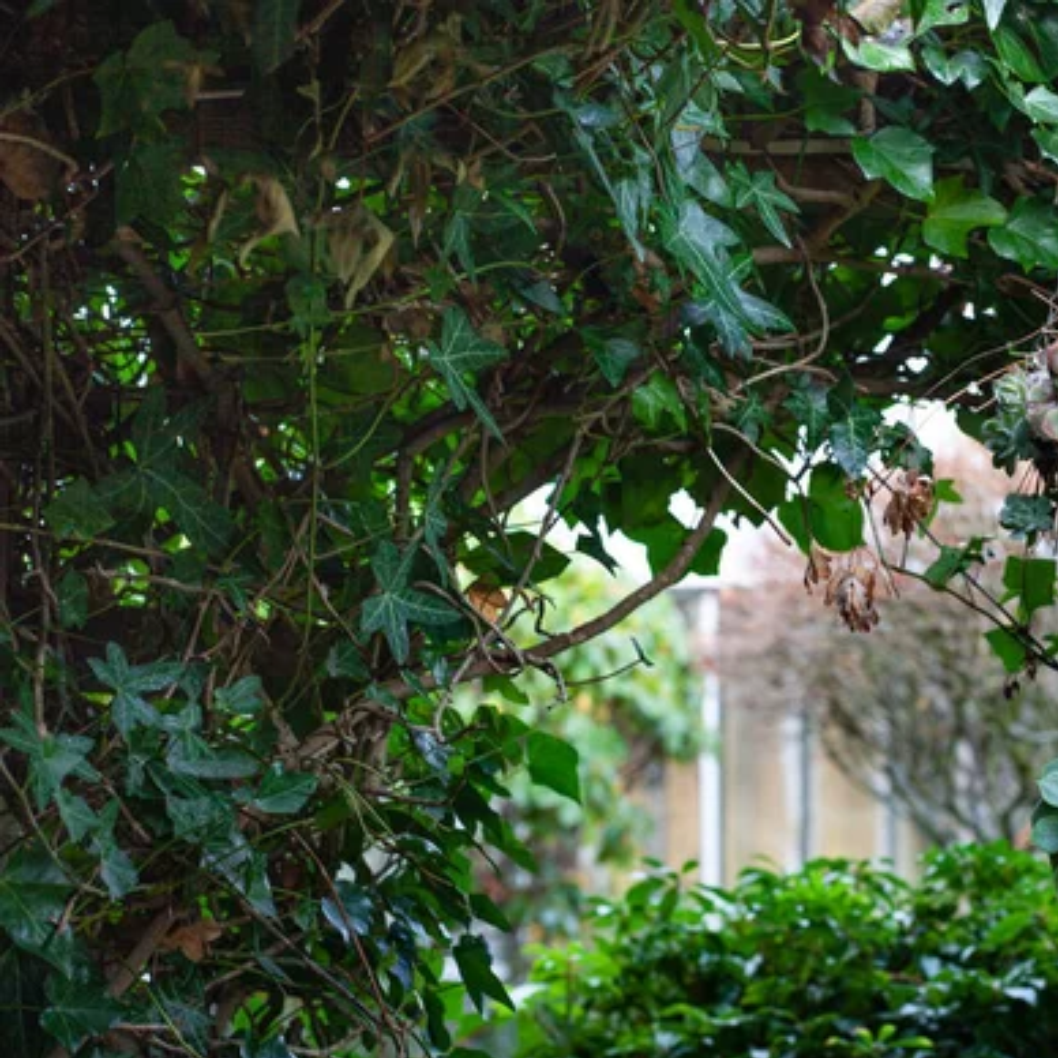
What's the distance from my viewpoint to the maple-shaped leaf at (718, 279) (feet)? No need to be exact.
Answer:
The camera is 6ft from the maple-shaped leaf at (718, 279).
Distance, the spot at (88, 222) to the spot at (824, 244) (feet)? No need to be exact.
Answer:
approx 2ft
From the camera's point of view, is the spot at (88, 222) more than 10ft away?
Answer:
No.
